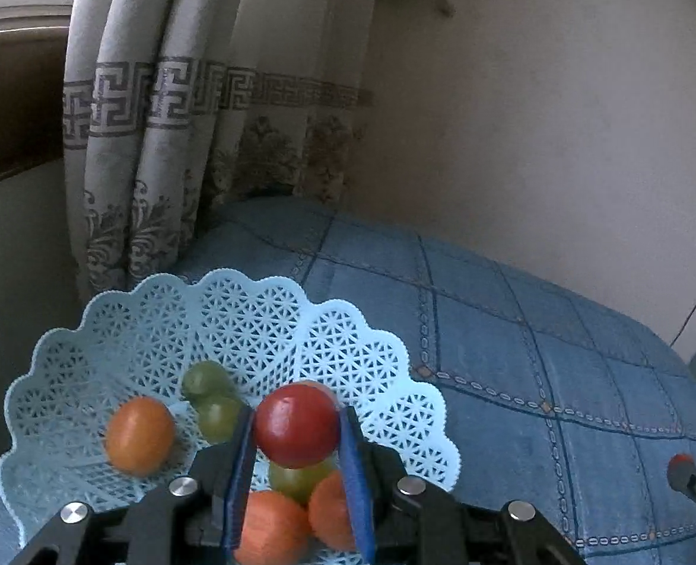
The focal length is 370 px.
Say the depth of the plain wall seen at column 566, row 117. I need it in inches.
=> 36.5
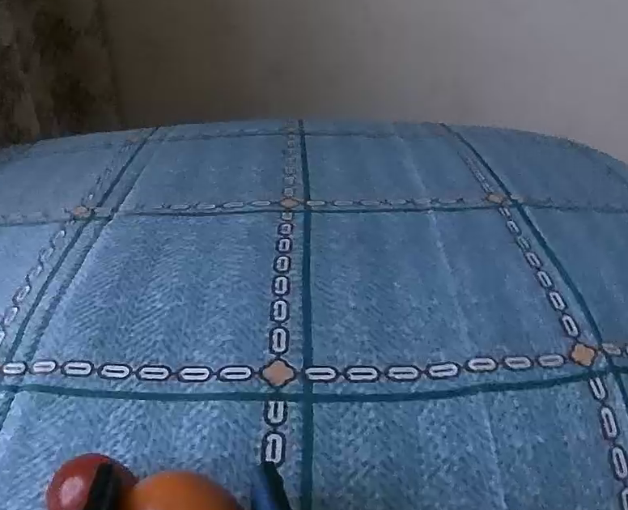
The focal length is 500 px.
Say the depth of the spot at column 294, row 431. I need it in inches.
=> 6.3
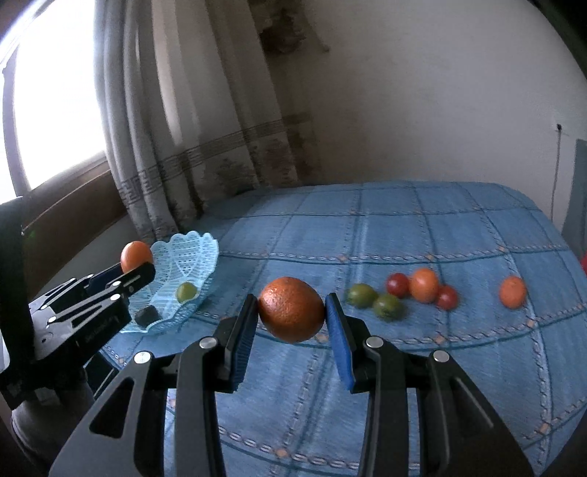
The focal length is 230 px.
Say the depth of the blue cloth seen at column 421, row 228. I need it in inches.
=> 12.9
